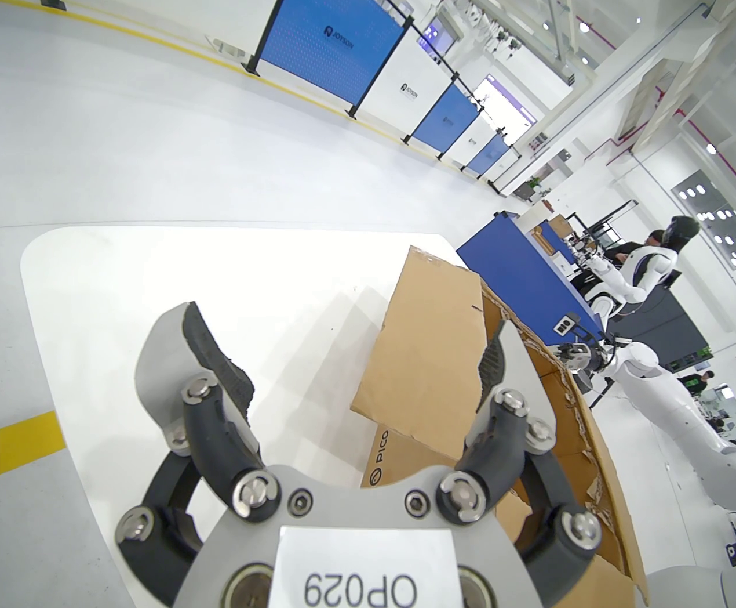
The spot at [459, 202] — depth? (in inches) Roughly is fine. about 167 in
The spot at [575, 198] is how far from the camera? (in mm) about 6041 mm
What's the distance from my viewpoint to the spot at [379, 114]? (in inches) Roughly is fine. about 141 in
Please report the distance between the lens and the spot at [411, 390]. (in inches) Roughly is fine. about 8 in
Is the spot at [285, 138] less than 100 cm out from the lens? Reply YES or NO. NO
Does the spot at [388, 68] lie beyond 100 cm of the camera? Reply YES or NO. YES
